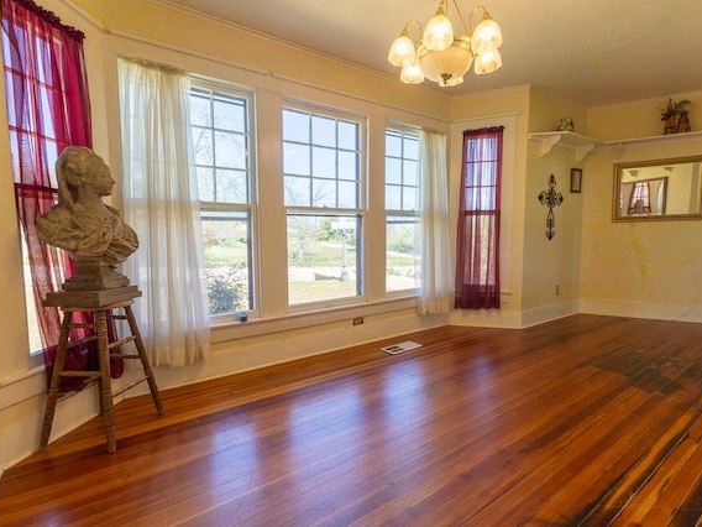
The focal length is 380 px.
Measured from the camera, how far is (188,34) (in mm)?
2736

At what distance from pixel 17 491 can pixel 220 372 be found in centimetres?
138

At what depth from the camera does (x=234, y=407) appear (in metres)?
2.48

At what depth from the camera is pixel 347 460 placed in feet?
6.16

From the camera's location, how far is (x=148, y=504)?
63.1 inches

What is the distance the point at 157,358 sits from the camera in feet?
8.64

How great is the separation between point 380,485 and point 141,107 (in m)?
2.63

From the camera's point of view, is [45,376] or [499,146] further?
[499,146]

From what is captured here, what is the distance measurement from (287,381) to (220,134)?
1.95 metres

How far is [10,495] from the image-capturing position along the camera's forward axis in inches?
66.2

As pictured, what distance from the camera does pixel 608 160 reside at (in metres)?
4.88

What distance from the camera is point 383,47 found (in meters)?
3.27

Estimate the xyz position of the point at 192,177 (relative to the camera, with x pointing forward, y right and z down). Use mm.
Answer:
(2713, -1109, -602)

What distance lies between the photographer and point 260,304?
3.19 meters

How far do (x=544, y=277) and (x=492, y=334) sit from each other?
1117mm

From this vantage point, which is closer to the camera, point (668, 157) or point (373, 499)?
point (373, 499)

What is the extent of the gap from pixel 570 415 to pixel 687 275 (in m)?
3.68

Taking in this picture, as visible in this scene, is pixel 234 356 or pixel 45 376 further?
pixel 234 356

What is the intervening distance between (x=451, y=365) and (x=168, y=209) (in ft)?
8.17

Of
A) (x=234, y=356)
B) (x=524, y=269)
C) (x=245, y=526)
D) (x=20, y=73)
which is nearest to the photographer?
(x=245, y=526)

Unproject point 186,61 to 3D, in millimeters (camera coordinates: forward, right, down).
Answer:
(2723, -1155, -1420)

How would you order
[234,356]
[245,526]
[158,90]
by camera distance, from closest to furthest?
[245,526]
[158,90]
[234,356]

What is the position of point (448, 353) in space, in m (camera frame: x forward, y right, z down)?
(3.53, 0.91, 0.84)
